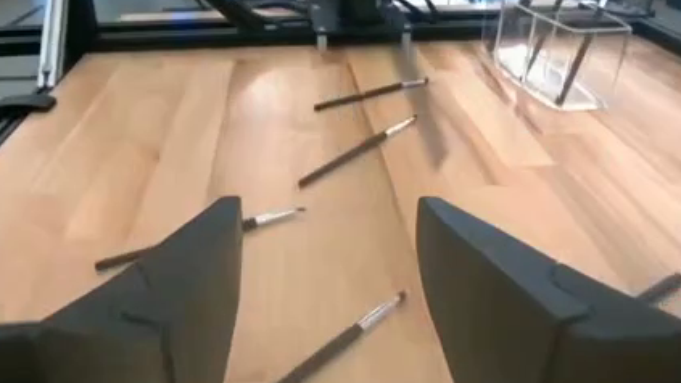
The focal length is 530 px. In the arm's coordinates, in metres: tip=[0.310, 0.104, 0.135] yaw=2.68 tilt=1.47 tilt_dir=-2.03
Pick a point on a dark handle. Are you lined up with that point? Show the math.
Dark handle: at (322, 358)
Where the gripper would land if lowered straight down: below the picture
Offset right in the picture ≈ 0.003 m
Offset up in the picture ≈ 0.095 m
Picture right, in the arm's axes = (cos(yaw), sin(yaw)) = (cos(2.68), sin(2.68)) = (-0.895, 0.445)
Picture up, in the arm's axes = (-sin(yaw), cos(yaw)) = (-0.445, -0.895)
Move = offset right × picture right + offset up × picture up = 0.003 × (-0.895, 0.445) + 0.095 × (-0.445, -0.895) = (-0.045, -0.084) m
Target = tip + move = (0.310, 0.104) + (-0.045, -0.084) = (0.265, 0.020) m
Length of the move = √((-0.045)² + (-0.084)²) = 0.095 m
Lined up (within 0.02 m)? 0.095 ≥ 0.02, so no
